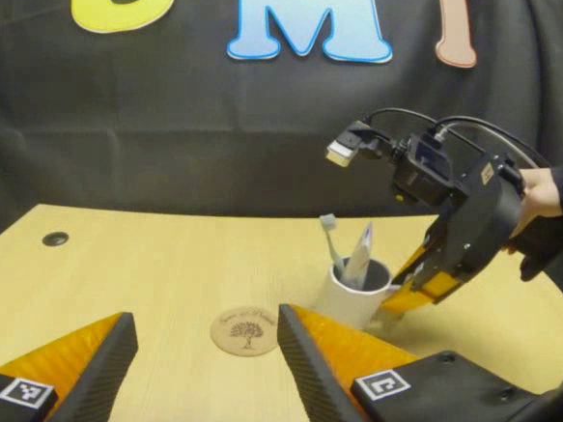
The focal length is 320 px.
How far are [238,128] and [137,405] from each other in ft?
2.25

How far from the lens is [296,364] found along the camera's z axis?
0.12 meters

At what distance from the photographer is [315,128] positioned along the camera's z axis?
30.19 inches

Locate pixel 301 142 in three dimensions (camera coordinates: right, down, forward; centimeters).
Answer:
(5.7, -19.6, 77.7)

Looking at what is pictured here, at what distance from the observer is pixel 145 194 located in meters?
0.77

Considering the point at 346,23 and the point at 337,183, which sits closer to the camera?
the point at 346,23

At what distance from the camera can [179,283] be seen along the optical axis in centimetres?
48.2

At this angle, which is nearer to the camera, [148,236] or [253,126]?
[148,236]

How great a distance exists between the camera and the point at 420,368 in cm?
8.7

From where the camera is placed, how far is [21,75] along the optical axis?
54.7 centimetres

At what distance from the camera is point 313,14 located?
0.62 meters

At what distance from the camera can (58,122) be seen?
0.64 metres

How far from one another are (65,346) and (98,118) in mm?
757

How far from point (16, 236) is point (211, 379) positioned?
568 mm

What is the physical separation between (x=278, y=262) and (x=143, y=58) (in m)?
0.62

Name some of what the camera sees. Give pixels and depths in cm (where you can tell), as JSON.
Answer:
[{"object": "toothpaste tube", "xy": [361, 254]}, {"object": "round coaster", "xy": [244, 330], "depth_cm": 40.0}, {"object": "toothbrush", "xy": [328, 227]}, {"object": "white cup", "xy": [348, 298], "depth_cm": 36.8}, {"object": "wooden desktop", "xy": [161, 264], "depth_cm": 52.5}]

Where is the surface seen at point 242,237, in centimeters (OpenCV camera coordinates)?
(-8.1, 6.3, 65.5)

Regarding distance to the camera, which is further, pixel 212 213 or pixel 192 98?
pixel 212 213
